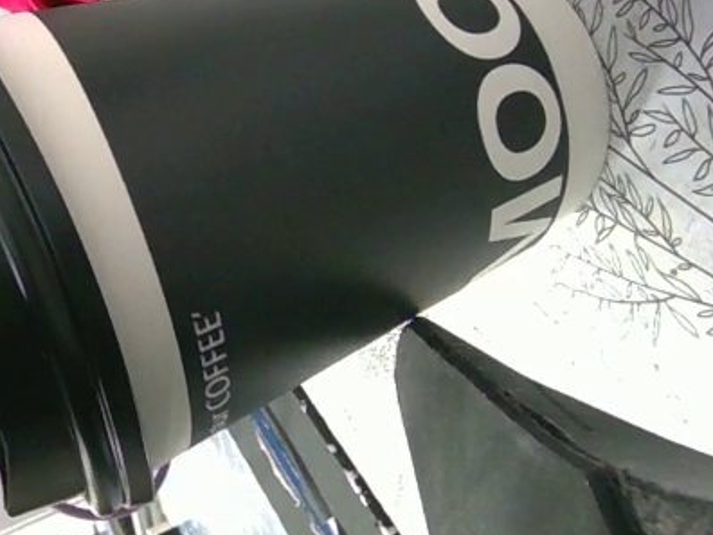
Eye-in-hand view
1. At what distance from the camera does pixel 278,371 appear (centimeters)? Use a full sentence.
The distance from the camera to pixel 278,371 is 11.6 cm.
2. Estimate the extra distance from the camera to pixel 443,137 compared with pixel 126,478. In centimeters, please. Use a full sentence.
Along the optical axis, pixel 443,137 is offset behind pixel 126,478 by 2.2 cm.
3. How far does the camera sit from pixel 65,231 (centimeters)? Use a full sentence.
Pixel 65,231 appears at a camera distance of 9.0 cm.
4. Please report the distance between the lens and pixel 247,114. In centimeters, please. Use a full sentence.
The camera is separated from pixel 247,114 by 10.5 cm.
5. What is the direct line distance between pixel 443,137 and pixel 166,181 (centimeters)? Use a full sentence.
Taking depth into account, pixel 443,137 and pixel 166,181 are 4.6 cm apart.
